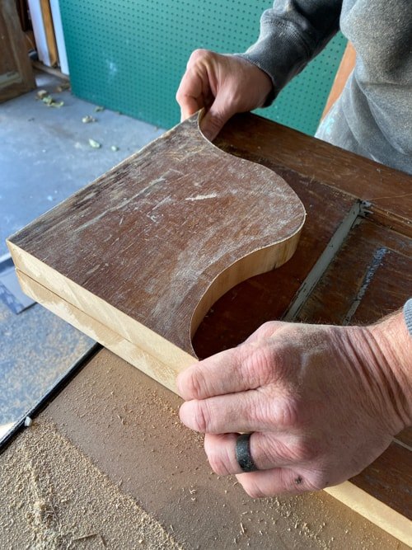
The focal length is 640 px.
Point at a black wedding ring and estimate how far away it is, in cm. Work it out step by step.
Location: (245, 453)
Edge pixels: (241, 434), (248, 471)
Apparent size = √((248 − 241)² + (471 − 434)²) = 38 px
True size ≈ 2.2 cm
Depth = focal length × true size ÷ apparent size = 640 × 2.2 ÷ 38 = 37.1 cm
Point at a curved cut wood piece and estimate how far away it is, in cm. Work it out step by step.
Location: (162, 239)
Edge pixels: (26, 286), (296, 195)
Apparent size = √((296 − 26)² + (286 − 195)²) = 285 px
True size ≈ 19.5 cm
Depth = focal length × true size ÷ apparent size = 640 × 19.5 ÷ 285 = 43.8 cm
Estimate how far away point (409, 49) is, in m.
0.51
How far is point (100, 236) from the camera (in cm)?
43.2
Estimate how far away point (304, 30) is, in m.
0.62
